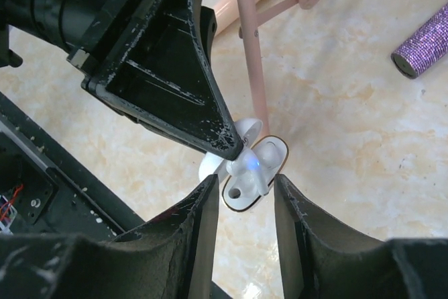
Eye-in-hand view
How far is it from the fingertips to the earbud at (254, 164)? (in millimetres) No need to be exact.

Roughly 20 millimetres.

